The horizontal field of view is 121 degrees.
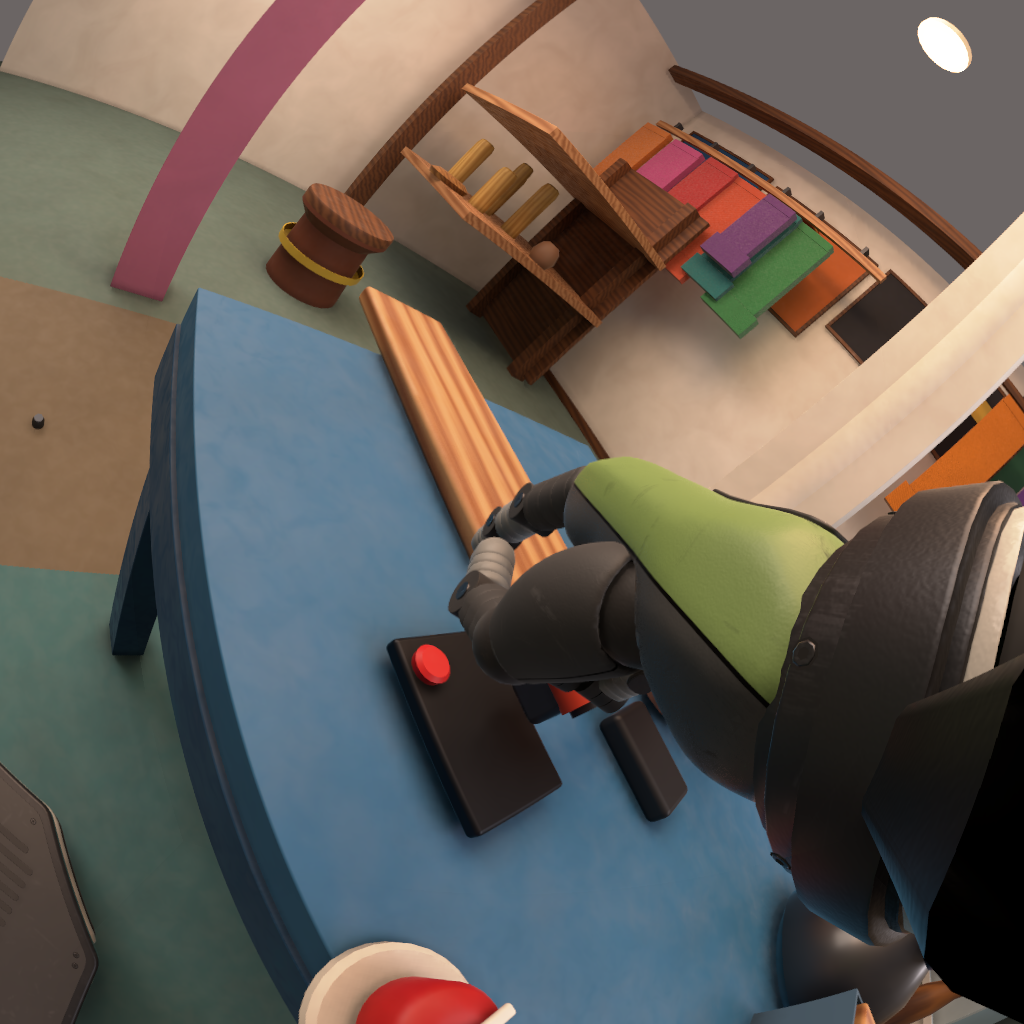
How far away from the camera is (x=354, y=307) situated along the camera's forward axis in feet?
8.020

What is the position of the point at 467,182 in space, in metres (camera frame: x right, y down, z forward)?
(-0.406, -3.006, 3.726)

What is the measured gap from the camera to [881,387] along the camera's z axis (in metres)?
1.254

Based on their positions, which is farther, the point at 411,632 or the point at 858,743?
the point at 411,632

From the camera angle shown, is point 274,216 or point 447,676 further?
point 274,216

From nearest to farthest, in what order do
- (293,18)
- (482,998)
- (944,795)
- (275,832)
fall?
(944,795) < (482,998) < (275,832) < (293,18)

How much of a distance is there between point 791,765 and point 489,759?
287 mm

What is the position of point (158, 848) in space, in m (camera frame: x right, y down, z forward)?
(-0.615, 0.585, 0.542)

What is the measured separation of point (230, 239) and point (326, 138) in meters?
1.811

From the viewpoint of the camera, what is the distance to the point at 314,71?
2300mm

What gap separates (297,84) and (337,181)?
0.965 m

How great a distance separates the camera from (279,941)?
18.0 centimetres

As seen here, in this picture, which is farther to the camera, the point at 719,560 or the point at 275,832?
the point at 275,832

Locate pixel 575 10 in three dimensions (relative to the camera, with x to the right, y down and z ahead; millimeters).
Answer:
(525, -4143, 2459)

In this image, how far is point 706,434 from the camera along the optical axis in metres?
3.569

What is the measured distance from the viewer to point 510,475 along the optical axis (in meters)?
0.580

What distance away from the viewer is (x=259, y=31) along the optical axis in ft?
2.445

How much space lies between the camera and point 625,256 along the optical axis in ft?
10.518

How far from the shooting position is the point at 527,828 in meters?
0.301

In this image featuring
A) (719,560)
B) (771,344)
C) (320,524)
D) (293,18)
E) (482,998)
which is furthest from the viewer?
(771,344)

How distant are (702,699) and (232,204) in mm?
3225

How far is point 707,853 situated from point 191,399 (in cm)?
67.8

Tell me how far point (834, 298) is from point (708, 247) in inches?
44.55
